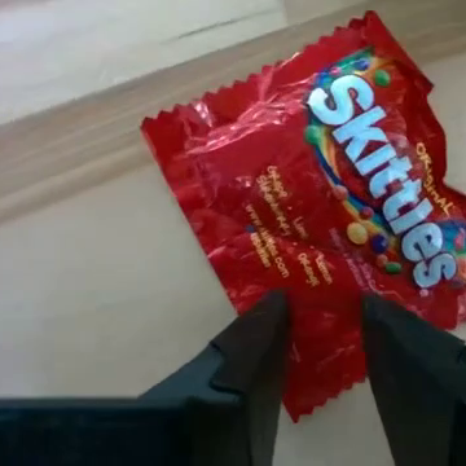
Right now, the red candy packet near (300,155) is 4 centimeters from the gripper tips.
